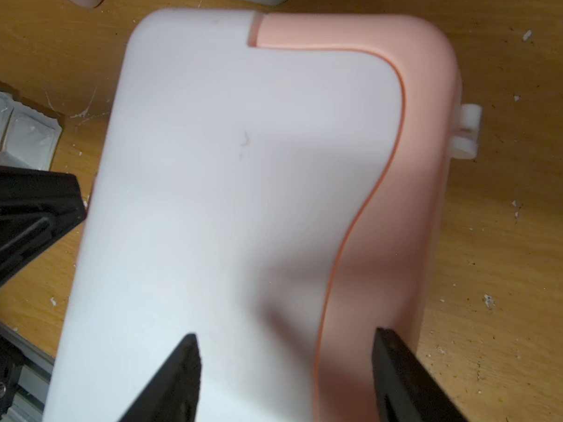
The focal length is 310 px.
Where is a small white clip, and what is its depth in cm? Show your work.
Location: (467, 130)
Opposite edges: (462, 159), (469, 104)
Size in the image = √((469 − 462)² + (159 − 104)²) = 55 px
Actual size ≈ 1.9 cm
Distance = focal length × actual size ÷ size in the image = 310 × 1.9 ÷ 55 = 10.7 cm
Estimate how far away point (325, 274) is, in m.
0.107
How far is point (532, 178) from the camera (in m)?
0.221
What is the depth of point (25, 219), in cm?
14.4
